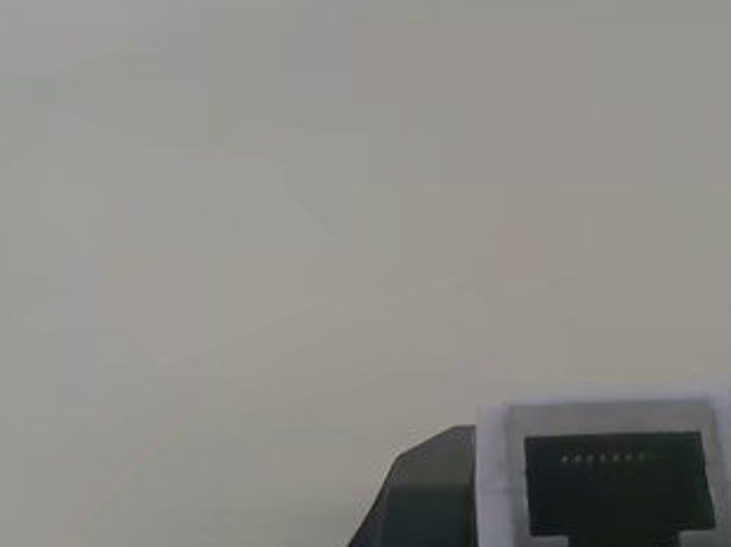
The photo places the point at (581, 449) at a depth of 6.8 centimetres.
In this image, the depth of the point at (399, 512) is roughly 7.0 centimetres.
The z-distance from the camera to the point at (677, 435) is 6.7 centimetres.
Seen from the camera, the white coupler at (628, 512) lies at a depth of 6.5 centimetres.
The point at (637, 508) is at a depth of 6.5 centimetres.
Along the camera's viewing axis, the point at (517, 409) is 6.9 centimetres out.
